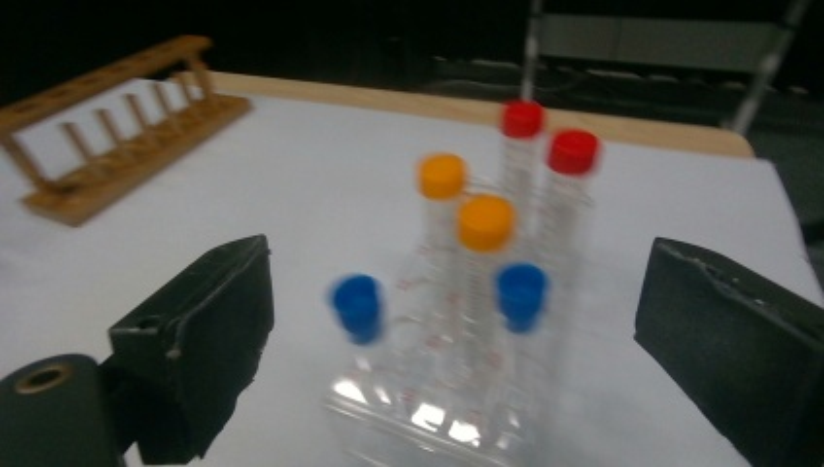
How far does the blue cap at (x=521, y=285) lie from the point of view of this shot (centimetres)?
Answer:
Its depth is about 13.1 cm.
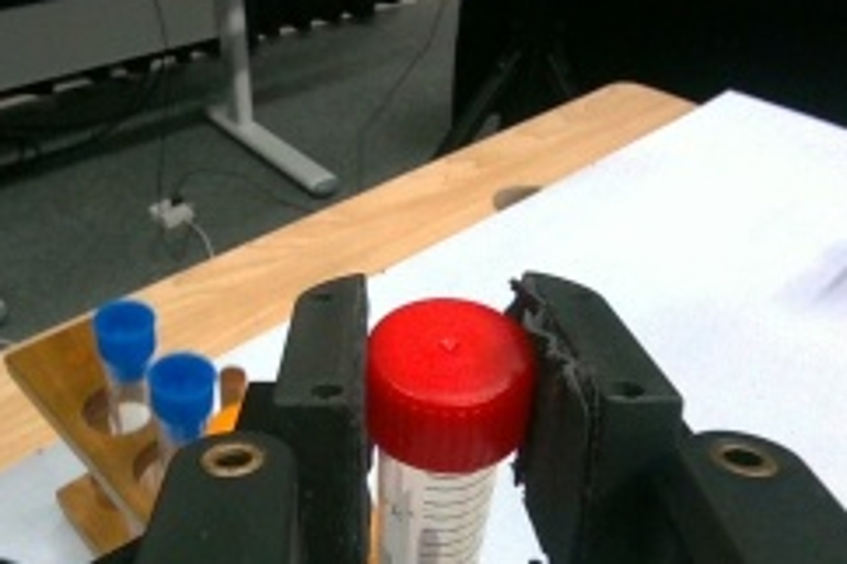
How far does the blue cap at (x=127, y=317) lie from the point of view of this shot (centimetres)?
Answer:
Its depth is about 20.4 cm.
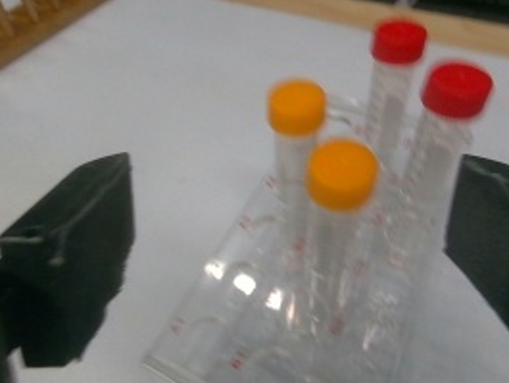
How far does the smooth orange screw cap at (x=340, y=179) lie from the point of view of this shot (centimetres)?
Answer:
Its depth is about 11.8 cm.
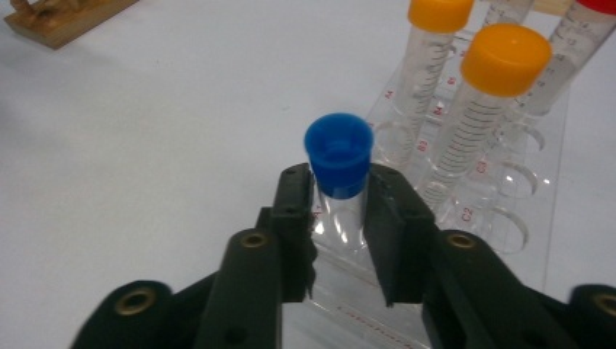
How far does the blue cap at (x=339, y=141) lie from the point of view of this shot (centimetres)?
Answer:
Its depth is about 7.6 cm.
